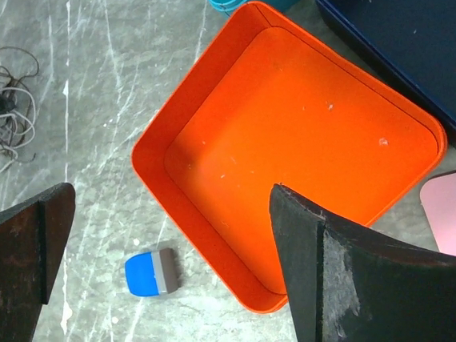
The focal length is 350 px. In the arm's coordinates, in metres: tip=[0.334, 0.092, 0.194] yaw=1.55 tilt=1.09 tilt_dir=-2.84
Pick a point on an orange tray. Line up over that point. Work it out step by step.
Orange tray: at (276, 115)
Spot straight below the gripper: (286, 193)
Gap right in the picture ≈ -0.006 m
Gap up in the picture ≈ 0.069 m
Picture right, in the arm's axes = (cos(yaw), sin(yaw)) = (cos(1.55), sin(1.55)) = (0.021, 1.000)
Picture up, in the arm's axes = (-sin(yaw), cos(yaw)) = (-1.000, 0.021)
Move = gap right × picture right + gap up × picture up = -0.006 × (0.021, 1.000) + 0.069 × (-1.000, 0.021) = (-0.069, -0.005) m
Target = tip + move = (0.334, 0.092) + (-0.069, -0.005) = (0.265, 0.087) m
Distance to move = √((-0.069)² + (-0.005)²) = 0.069 m
Lined up already (within 0.02 m)? 0.069 ≥ 0.02, so no
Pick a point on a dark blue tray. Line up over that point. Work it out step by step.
Dark blue tray: at (422, 11)
Spot straight below the gripper: (286, 193)
Gap right in the picture ≈ 0.110 m
Gap up in the picture ≈ 0.137 m
Picture right, in the arm's axes = (cos(yaw), sin(yaw)) = (cos(1.55), sin(1.55)) = (0.021, 1.000)
Picture up, in the arm's axes = (-sin(yaw), cos(yaw)) = (-1.000, 0.021)
Move = gap right × picture right + gap up × picture up = 0.110 × (0.021, 1.000) + 0.137 × (-1.000, 0.021) = (-0.135, 0.113) m
Target = tip + move = (0.334, 0.092) + (-0.135, 0.113) = (0.199, 0.205) m
Distance to move = √((-0.135)² + 0.113²) = 0.176 m
Lined up already (within 0.02 m)? 0.176 ≥ 0.02, so no
